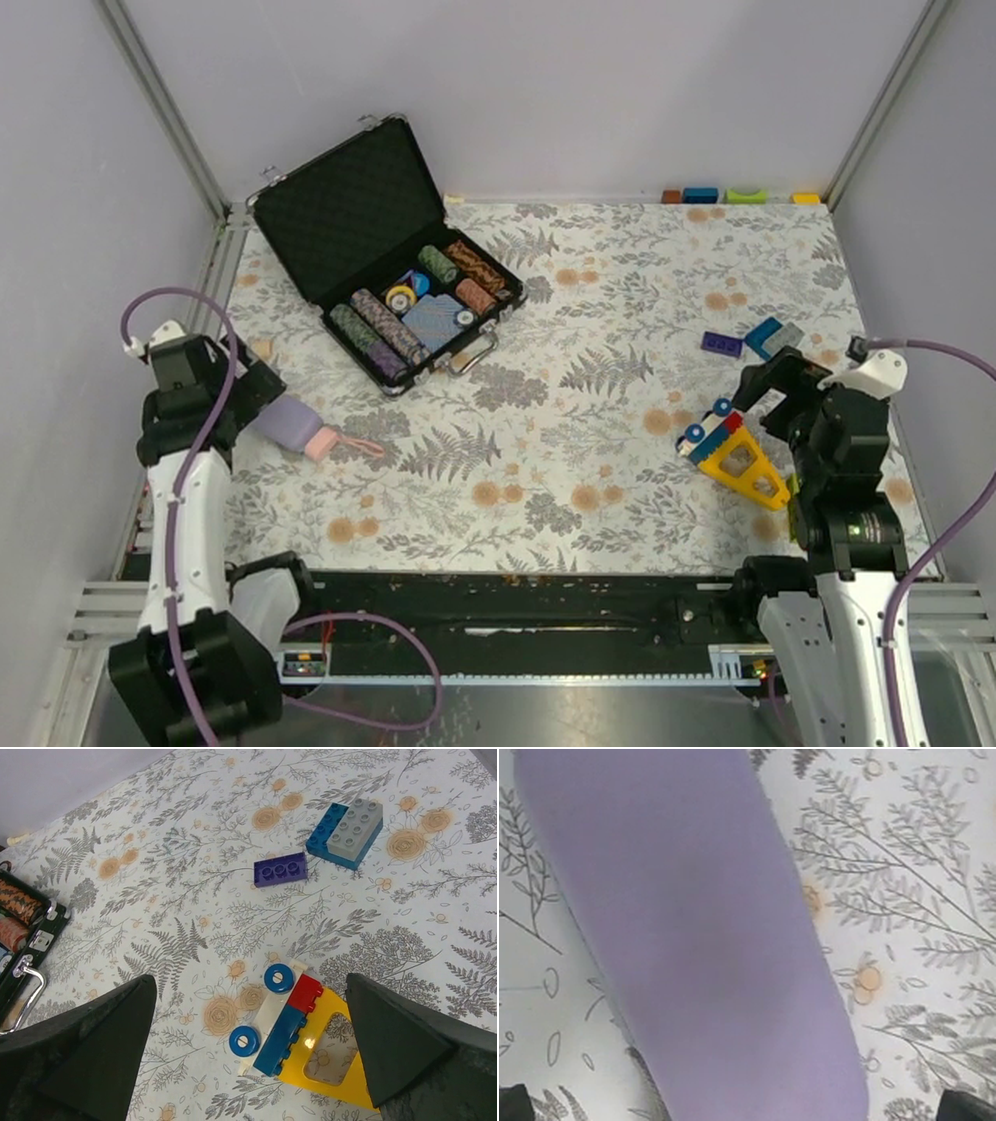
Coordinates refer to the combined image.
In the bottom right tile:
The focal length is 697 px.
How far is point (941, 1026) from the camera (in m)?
0.301
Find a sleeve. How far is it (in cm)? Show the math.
Position in the image: (701, 930)
Endpoints: (601, 974), (801, 889)
Size in pixels = sqrt((801 - 601)^2 + (974 - 889)^2) = 217 px
Actual size ≈ 7.0 cm
Distance from the camera = focal length * actual size / size in pixels = 697 * 7.0 / 217 = 22.5 cm
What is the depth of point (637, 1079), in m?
0.268
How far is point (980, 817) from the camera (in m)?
0.296
